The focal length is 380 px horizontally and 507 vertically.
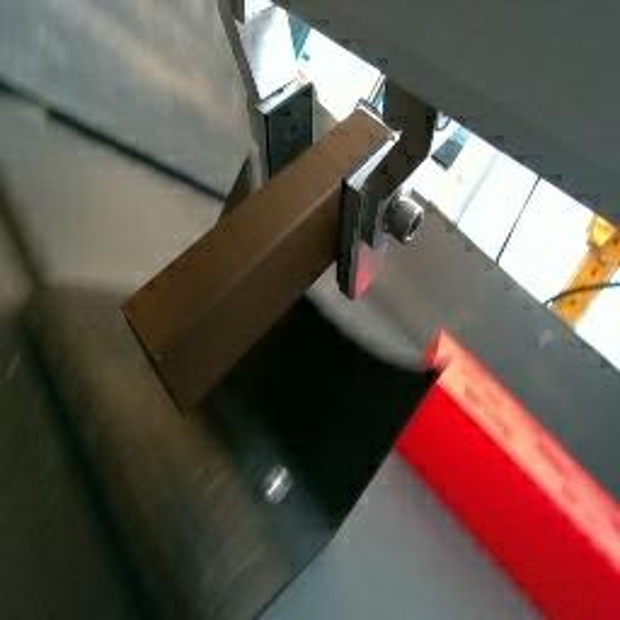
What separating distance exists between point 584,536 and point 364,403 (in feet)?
0.60

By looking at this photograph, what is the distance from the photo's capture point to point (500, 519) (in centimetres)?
24.5

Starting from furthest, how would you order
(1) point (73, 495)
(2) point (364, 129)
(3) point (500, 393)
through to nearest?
(3) point (500, 393)
(2) point (364, 129)
(1) point (73, 495)

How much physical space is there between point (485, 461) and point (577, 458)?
1.023 ft

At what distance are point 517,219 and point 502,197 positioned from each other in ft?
0.12

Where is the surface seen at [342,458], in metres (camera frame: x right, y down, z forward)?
(0.016, 0.046, 0.155)

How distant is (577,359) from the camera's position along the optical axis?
0.48 meters

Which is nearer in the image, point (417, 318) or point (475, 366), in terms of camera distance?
point (475, 366)

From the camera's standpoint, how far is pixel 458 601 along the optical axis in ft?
0.63

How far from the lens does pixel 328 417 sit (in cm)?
15.9

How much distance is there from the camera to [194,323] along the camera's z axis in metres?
0.10

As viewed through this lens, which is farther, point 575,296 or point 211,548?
point 575,296

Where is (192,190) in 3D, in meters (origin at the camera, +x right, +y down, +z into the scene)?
(-0.111, -0.090, 0.378)

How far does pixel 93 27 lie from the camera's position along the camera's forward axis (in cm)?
30.0

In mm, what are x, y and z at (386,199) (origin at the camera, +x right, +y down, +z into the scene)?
(25, -25, 114)

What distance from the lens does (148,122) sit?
0.34 meters

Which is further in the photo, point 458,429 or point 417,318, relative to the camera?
point 417,318

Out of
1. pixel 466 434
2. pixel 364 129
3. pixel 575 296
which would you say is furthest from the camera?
pixel 575 296

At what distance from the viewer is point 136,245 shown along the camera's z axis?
0.744 ft

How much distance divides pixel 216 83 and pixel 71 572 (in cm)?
41.7

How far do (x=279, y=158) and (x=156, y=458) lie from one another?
0.293 ft

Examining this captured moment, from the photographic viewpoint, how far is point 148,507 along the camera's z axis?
0.362 ft

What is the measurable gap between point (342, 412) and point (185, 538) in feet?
0.23
